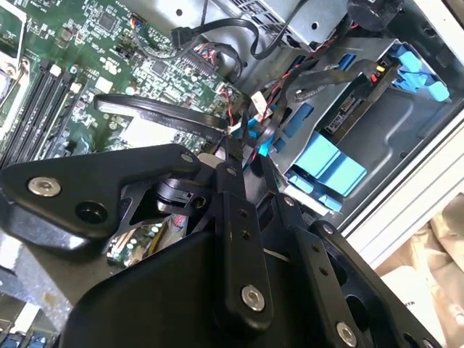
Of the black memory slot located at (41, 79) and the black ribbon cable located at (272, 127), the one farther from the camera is the black memory slot.
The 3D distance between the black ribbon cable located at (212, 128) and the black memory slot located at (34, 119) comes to 218 mm.
